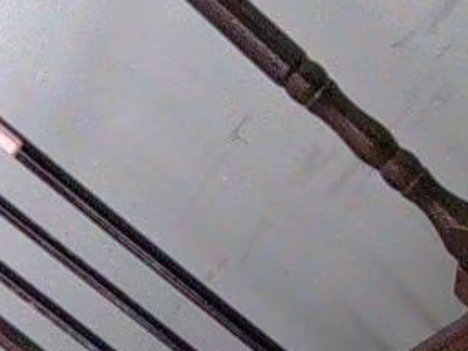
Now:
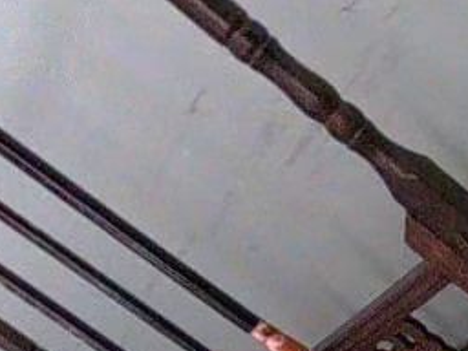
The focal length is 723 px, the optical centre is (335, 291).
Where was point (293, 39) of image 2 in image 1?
[341, 72]
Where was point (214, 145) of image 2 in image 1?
[253, 172]
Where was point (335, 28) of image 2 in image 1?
[385, 64]
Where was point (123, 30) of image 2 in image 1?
[169, 54]
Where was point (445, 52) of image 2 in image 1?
out of view
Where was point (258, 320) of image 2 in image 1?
out of view
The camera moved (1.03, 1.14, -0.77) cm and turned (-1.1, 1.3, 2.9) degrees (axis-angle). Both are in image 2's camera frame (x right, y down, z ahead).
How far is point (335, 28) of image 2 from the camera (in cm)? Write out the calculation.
Same point in image 1: (385, 64)
Lens distortion: small
Without the rotation = (385, 64) rotated by (1.1, -1.3, -2.9) degrees = (357, 47)
Shift in x = 357 - 335 = 22 px
Pixels from centre = 357 - 335 = 22 px
Depth = (focal length * move right - pixels from centre * move ahead) / shift = (723 * 1.03 - 22 * (-0.77)) / 22 = (744.69 - (-16.94)) / 22 = 761.63 / 22 = 34.6 cm
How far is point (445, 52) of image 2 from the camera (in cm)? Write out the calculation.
Same point in image 1: out of view, so can't triangulate
Depth by eye: about 32.9 cm
